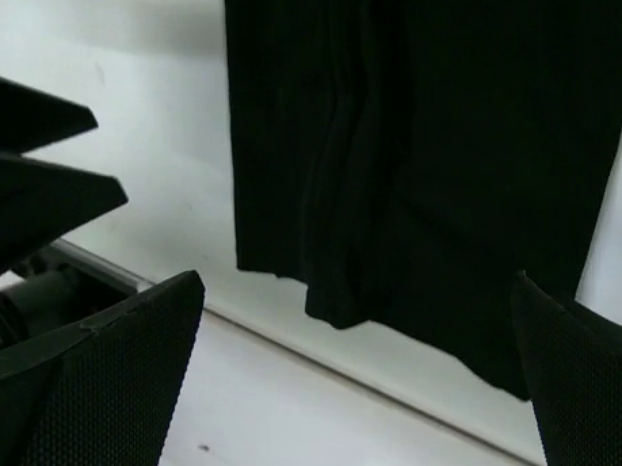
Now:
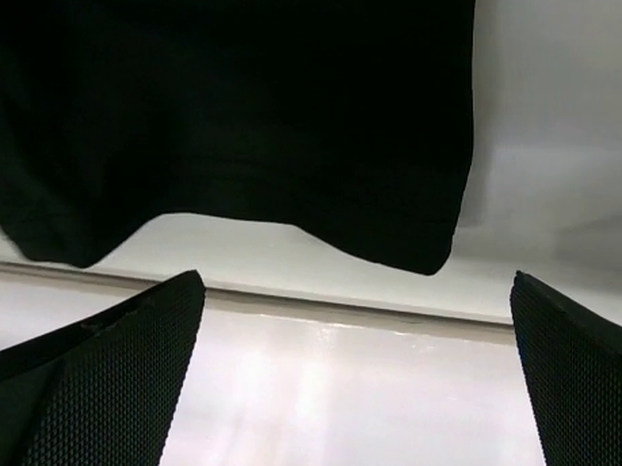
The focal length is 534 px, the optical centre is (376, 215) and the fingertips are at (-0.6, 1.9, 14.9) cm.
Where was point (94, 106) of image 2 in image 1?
[378, 251]
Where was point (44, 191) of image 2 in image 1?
[344, 283]
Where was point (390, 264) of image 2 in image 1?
[512, 392]
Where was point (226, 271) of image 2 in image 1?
[384, 376]
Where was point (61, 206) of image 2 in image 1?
[347, 292]
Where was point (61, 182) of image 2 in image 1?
[353, 281]
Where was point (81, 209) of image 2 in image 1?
[356, 298]
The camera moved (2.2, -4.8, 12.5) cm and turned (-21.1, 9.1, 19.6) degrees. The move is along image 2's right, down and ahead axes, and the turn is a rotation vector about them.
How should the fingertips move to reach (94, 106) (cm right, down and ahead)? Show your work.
In image 1: (378, 251)
Lens distortion: small
Without the rotation = (378, 251) rotated by (21.1, -9.1, -19.6) degrees = (269, 64)
Disparity in x = 269 - 94 = 175 px
Pixels from centre = 269 - 376 = -107 px
Depth = (focal length * move right - pixels from centre * move ahead) / disparity = (534 * 2.2 - (-107) * 12.5) / 175 = (1174.8 - (-1337.5)) / 175 = 2512.3 / 175 = 14.4 cm
Right of the camera ~ -7.8 cm
Down from the camera ~ -3.0 cm
Offset = (right, down, depth) - fingertips = (-7.8, -3.0, 14.4) - (-0.6, 1.9, 14.9) = (-7.2, -4.9, -0.5) cm
Is that point where the fingertips would close? no
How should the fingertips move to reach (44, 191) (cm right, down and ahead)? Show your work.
In image 1: (344, 283)
Lens distortion: small
Without the rotation = (344, 283) rotated by (21.1, -9.1, -19.6) degrees = (248, 109)
Disparity in x = 248 - 44 = 204 px
Pixels from centre = 248 - 376 = -128 px
Depth = (focal length * move right - pixels from centre * move ahead) / disparity = (534 * 2.2 - (-128) * 12.5) / 204 = (1174.8 - (-1600)) / 204 = 2774.8 / 204 = 13.6 cm
Right of the camera = (x - centre x) * depth / focal length = (44 - 376) * 13.6 / 534 = -8.5 cm
Down from the camera = (y - centre y) * depth / focal length = (191 - 215) * 13.6 / 534 = -0.6 cm
Offset = (right, down, depth) - fingertips = (-8.5, -0.6, 13.6) - (-0.6, 1.9, 14.9) = (-7.9, -2.5, -1.3) cm
Is that point where the fingertips would close? no
